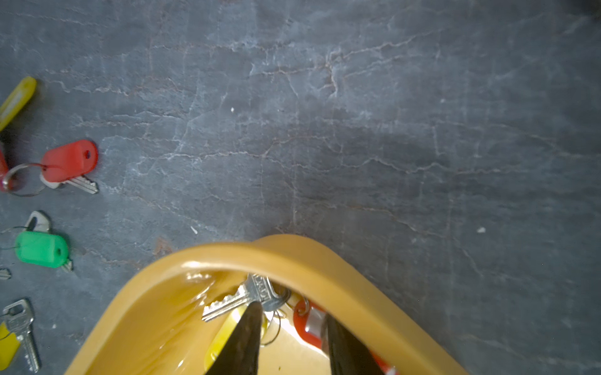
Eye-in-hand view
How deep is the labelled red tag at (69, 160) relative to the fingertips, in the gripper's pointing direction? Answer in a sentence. Looking down the gripper's axis, the fingertips are behind the labelled red tag at (69, 160) by 0.075 m.
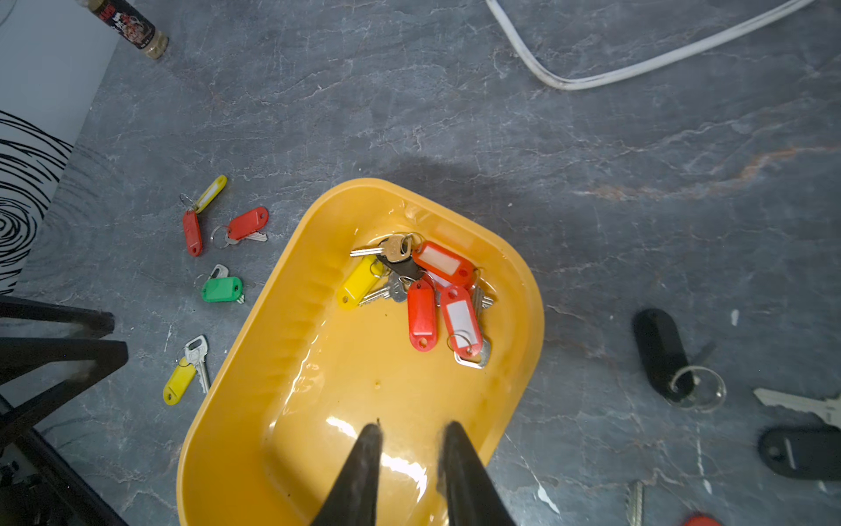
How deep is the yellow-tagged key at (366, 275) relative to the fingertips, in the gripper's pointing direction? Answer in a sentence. Looking down the gripper's axis, the fingertips are behind the yellow-tagged key at (366, 275) by 0.149 m.
